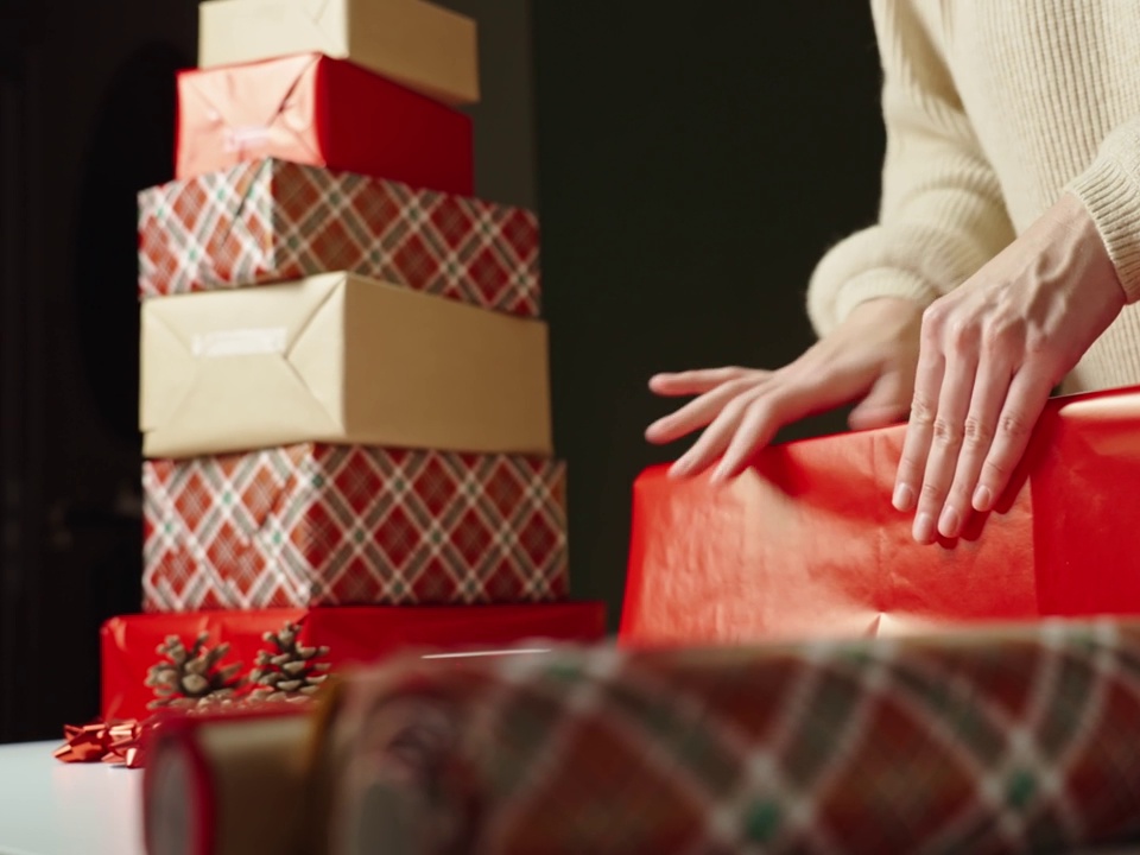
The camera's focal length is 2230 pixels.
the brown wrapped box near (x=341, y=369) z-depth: 1.40 meters
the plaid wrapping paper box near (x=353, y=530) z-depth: 1.41 meters
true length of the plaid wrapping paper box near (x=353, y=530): 0.27 meters
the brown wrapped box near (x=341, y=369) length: 0.26 meters
